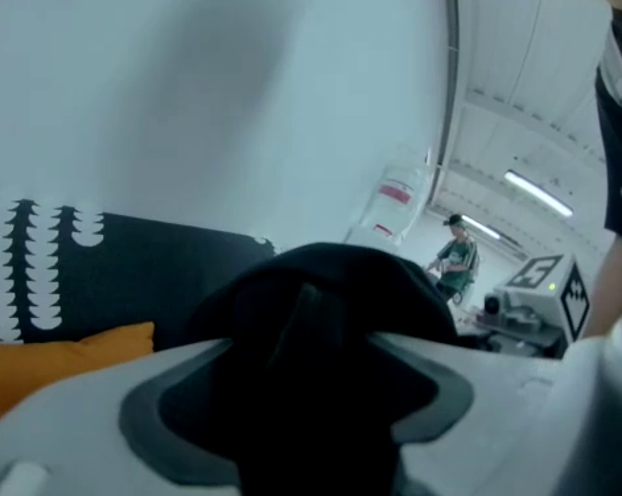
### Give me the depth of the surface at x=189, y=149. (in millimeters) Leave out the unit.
355

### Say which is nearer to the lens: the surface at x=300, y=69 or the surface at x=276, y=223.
surface at x=300, y=69

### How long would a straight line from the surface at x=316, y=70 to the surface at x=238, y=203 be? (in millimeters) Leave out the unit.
485

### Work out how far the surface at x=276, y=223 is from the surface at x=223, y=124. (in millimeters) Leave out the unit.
400

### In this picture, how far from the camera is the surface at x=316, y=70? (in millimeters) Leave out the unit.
493

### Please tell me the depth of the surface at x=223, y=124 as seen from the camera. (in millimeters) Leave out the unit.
386

